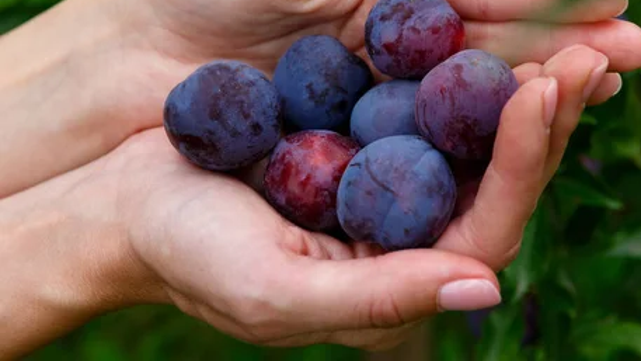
**Question:** Distance from camera: which is greater, pixel 79,84 or pixel 112,270? Answer in a sentence.
**Answer:** Between pixel 112,270 and pixel 79,84, the one that lies farther from the camera is pixel 79,84.

**Question:** Please tell me the depth of the plum at 397,194 as seen from the camera. Answer in a sentence.
**Answer:** The distance between the lens and the plum at 397,194 is 427 mm.

**Question:** Report the depth value at the dark purple plum at 223,115. Answer in a sentence.
**Answer:** The distance from the camera to the dark purple plum at 223,115 comes out to 460 mm.

**Question:** What's the depth to pixel 66,207? Answer in a sentence.
**Answer:** Pixel 66,207 sits 507 mm from the camera.

**Question:** depth from camera for pixel 589,65
Answer in a sentence.
**Answer:** The distance from the camera to pixel 589,65 comes out to 405 mm.

**Question:** Work out how far the plum at 397,194 is from the dark purple plum at 223,115. Answer in a sentence.
**Answer:** Going straight from the plum at 397,194 to the dark purple plum at 223,115 covers 74 mm.

